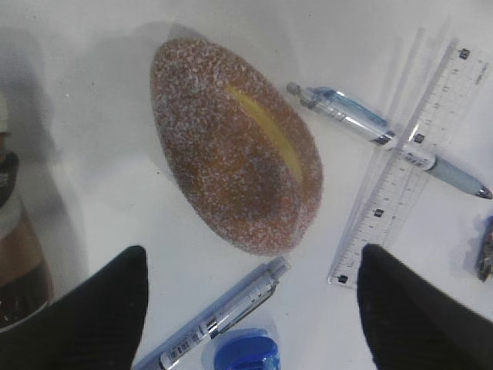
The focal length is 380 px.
- how wide the bread at (231, 147) is, in centimetres? Leave out the unit.
= 5.5
- Check the length of the bread at (231, 147). Use centimetres. Leave out the unit.
= 10.5
- Say the depth of the bread at (231, 147). Use centimetres. Leave out the unit.
= 14.4
